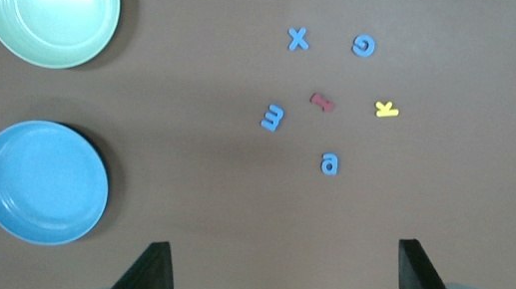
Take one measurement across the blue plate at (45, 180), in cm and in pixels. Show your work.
Physical size ≈ 19.6 cm
Opposite edges: (49, 122), (49, 244)
Size in pixels = 244 - 122 = 122 px
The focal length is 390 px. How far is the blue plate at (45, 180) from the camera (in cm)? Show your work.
Depth = focal length × physical size / size in pixels = 390 × 19.6 / 122 = 62.7 cm
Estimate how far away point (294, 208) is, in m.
0.614
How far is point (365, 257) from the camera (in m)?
0.625
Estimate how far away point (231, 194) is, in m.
0.612
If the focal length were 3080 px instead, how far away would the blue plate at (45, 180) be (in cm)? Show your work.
Depth = focal length × physical size / size in pixels = 3080 × 19.6 / 122 = 494.8 cm
